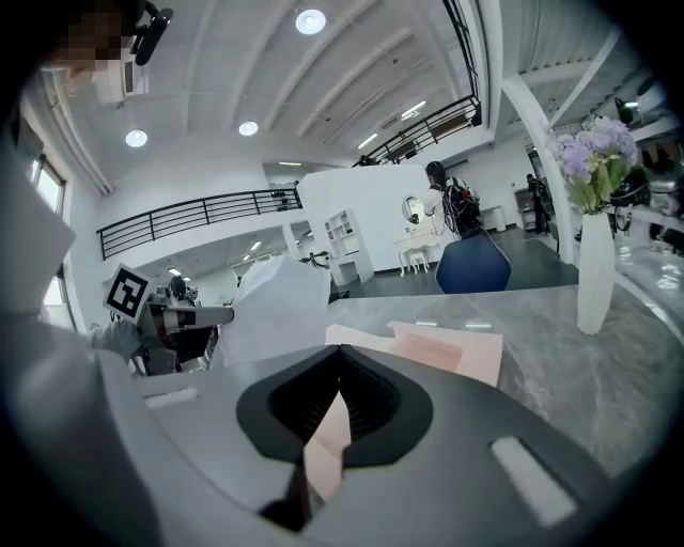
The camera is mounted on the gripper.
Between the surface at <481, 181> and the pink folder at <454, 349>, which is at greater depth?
The surface at <481, 181>

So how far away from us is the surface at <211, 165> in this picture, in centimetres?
353.0 cm

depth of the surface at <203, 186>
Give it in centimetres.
341.1 cm

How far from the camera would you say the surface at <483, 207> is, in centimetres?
356.4 cm

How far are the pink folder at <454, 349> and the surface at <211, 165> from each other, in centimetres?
618.3 cm

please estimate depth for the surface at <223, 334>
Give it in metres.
0.227 m

